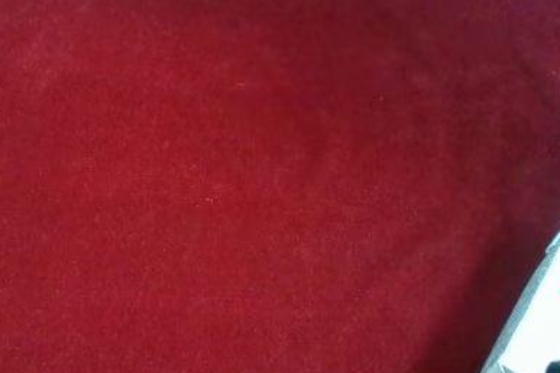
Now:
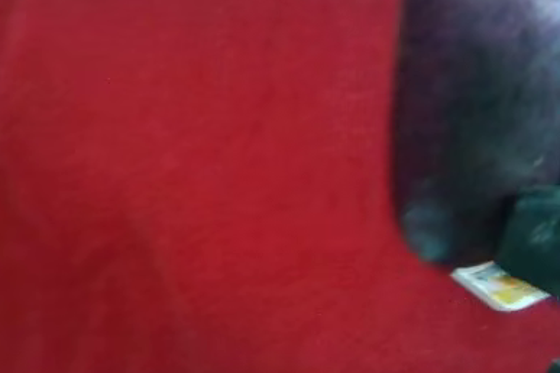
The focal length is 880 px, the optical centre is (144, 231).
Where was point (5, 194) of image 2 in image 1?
[404, 33]
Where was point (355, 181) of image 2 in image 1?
out of view
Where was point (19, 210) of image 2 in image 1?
[416, 44]
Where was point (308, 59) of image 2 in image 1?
out of view
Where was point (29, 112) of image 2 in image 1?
out of view
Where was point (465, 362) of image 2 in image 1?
out of view
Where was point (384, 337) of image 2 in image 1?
out of view
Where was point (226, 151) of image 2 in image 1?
out of view
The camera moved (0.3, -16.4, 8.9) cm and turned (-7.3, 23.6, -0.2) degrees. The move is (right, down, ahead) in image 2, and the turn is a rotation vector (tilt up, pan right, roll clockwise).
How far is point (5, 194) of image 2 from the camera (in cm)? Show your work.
In image 1: (404, 33)
Lens distortion: small
Corrected for the turn = (404, 33) rotated by (7.3, -23.6, 0.2) degrees = (37, -81)
Shift in y = -81 - 194 = -275 px
Pixels from centre = -81 - 231 = -312 px
Depth = (focal length * move down - pixels from centre * move ahead) / shift = (880 * (-16.4) - (-312) * 8.9) / (-275) = (-14432 - (-2776.8)) / (-275) = -11655.2 / (-275) = 42.4 cm
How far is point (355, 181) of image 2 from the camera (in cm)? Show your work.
In image 1: out of view, so can't triangulate
Estimated depth ~ 52.4 cm
